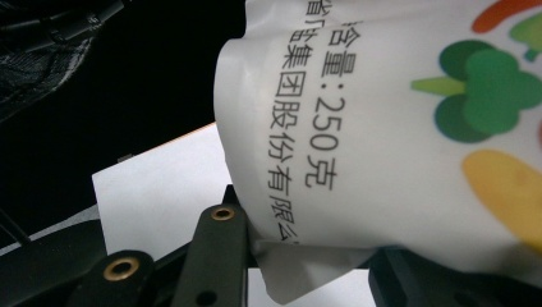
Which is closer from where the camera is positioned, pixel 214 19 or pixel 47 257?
pixel 47 257

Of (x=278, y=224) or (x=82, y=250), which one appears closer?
(x=278, y=224)

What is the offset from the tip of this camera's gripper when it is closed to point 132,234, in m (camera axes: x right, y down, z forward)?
(-0.137, 0.069, 0.143)

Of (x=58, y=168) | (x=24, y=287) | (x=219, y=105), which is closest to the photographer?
(x=219, y=105)

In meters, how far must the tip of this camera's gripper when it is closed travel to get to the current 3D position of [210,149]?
0.258

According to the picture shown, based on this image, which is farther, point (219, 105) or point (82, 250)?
point (82, 250)

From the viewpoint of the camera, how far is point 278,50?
7.0 centimetres

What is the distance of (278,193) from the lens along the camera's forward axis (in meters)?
0.071

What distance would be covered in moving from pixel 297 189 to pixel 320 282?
32 millimetres

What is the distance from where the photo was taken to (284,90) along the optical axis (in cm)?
6.7

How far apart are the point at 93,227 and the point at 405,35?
1.219 ft

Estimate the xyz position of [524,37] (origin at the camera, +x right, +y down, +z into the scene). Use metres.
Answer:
(0.047, -0.021, 0.051)

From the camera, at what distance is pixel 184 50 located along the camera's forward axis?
70.2cm

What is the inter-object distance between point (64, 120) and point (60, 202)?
0.761 feet

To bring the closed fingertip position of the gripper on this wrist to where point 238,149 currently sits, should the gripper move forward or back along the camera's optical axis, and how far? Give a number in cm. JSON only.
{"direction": "back", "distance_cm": 3.8}

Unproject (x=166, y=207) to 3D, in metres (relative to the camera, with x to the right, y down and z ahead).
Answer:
(-0.104, 0.055, 0.278)

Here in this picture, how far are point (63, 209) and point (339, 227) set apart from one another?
0.894 m

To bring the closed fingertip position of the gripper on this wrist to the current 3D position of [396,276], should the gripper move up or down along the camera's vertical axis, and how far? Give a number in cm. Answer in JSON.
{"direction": "down", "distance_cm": 1.9}

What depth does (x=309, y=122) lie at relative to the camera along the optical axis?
6.4 cm

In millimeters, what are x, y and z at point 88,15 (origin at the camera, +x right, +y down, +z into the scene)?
(-86, -65, 131)

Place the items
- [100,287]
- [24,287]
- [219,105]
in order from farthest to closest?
[24,287] → [219,105] → [100,287]

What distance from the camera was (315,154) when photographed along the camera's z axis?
0.064 m

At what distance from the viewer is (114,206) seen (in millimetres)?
292

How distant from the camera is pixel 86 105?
0.657m

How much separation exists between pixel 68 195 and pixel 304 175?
2.833 feet

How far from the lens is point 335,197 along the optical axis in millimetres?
64

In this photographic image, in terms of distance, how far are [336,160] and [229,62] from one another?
0.127 feet
